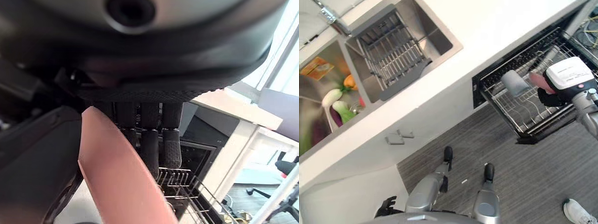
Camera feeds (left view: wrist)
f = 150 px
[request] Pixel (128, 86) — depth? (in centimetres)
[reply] 6.8 centimetres
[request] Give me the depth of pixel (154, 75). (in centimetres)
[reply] 6.2 centimetres
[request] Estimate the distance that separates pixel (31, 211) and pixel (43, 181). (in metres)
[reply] 0.016 metres
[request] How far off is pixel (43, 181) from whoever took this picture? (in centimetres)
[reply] 5.6 centimetres
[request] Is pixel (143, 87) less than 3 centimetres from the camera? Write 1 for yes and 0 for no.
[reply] 0
